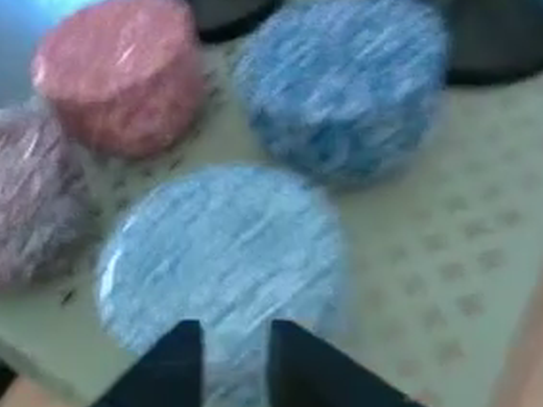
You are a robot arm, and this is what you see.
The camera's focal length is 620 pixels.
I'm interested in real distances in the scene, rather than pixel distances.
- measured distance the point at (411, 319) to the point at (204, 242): 6 cm
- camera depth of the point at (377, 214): 20 cm
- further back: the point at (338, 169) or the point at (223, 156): The point at (223, 156)
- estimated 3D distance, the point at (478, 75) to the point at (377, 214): 7 cm
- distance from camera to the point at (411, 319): 17 cm
